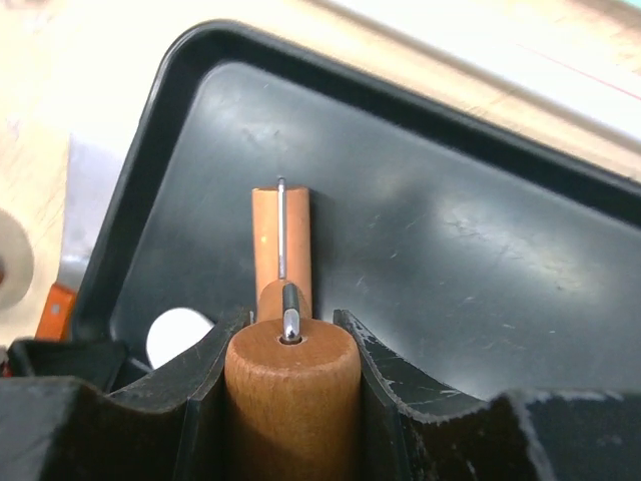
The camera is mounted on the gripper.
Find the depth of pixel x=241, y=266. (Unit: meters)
0.272

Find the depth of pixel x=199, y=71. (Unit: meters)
0.261

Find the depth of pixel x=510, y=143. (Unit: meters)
0.220

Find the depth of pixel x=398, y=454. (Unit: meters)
0.062

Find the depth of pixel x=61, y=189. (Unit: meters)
0.294

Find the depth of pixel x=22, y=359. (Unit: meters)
0.214

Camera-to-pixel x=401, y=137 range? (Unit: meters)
0.248

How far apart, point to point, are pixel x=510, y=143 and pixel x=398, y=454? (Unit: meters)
0.195

